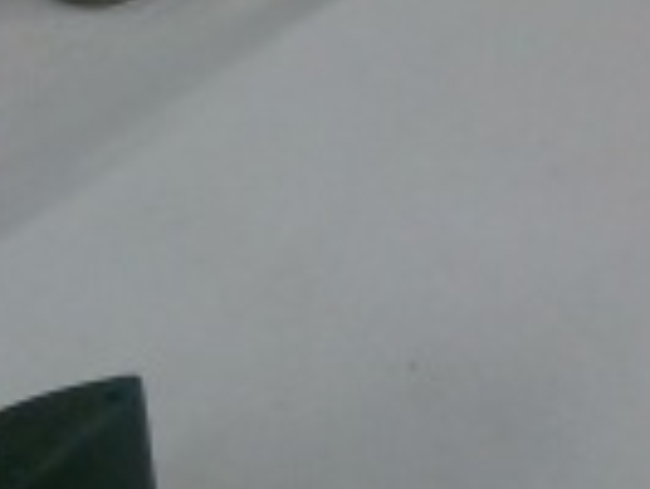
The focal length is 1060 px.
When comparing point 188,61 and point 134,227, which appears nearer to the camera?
point 134,227

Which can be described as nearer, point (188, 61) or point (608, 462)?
point (608, 462)

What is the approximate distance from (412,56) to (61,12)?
69 millimetres

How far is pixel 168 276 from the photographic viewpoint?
179 mm

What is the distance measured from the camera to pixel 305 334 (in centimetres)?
16.9

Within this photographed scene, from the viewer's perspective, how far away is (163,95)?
210 millimetres

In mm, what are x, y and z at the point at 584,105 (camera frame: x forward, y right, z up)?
(206, 51, 28)

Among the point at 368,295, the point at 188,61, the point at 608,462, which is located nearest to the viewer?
the point at 608,462

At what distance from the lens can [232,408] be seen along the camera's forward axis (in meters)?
0.160

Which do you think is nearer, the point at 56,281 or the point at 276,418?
the point at 276,418

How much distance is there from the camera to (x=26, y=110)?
208 millimetres

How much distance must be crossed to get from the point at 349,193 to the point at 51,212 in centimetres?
4.8

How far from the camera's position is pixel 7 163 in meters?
0.198

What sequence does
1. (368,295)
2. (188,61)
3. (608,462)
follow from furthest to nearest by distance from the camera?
(188,61)
(368,295)
(608,462)

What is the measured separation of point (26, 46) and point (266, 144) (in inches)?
2.07

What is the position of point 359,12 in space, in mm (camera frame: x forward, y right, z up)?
(228, 8, 48)

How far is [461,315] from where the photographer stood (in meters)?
0.170

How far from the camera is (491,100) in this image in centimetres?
20.8

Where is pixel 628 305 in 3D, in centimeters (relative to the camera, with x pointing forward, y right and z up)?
(17.0, 5.0, -1.0)

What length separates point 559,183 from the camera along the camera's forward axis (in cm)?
19.1

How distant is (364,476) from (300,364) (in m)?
0.022

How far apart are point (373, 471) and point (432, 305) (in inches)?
1.27
